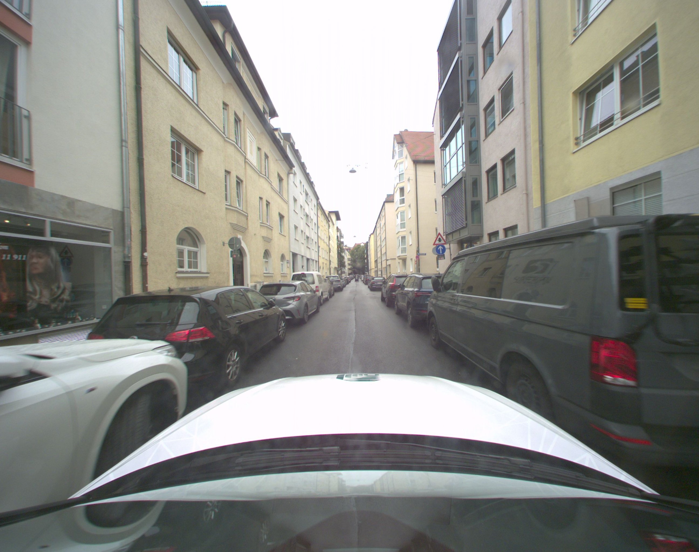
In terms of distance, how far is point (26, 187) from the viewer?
4.76m

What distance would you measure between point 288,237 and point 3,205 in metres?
18.8

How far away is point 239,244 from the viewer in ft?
38.8

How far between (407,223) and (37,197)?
2677 centimetres

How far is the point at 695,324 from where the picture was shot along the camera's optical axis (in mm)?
1729

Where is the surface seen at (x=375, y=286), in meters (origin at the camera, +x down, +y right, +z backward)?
(1.16, 2.10, -25.80)

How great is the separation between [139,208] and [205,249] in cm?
324

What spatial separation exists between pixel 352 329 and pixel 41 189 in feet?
23.4

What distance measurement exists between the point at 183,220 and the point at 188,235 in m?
3.39

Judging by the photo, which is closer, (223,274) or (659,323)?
(659,323)

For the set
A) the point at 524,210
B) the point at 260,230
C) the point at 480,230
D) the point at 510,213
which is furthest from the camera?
the point at 260,230

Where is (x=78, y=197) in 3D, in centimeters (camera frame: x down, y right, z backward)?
(-163, -596, -564)

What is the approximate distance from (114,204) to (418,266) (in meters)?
22.1

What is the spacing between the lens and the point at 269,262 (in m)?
18.6

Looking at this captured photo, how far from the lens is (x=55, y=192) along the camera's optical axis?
5213 mm

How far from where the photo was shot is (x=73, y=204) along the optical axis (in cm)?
553

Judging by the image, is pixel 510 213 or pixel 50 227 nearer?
pixel 50 227

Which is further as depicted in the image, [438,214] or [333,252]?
[333,252]

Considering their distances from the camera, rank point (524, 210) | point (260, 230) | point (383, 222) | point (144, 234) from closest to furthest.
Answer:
point (144, 234)
point (524, 210)
point (260, 230)
point (383, 222)

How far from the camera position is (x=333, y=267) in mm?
67869

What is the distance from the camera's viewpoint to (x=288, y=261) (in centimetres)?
2283

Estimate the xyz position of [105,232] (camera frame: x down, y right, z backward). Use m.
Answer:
(-1.03, -6.12, -6.43)

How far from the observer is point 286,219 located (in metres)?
22.9
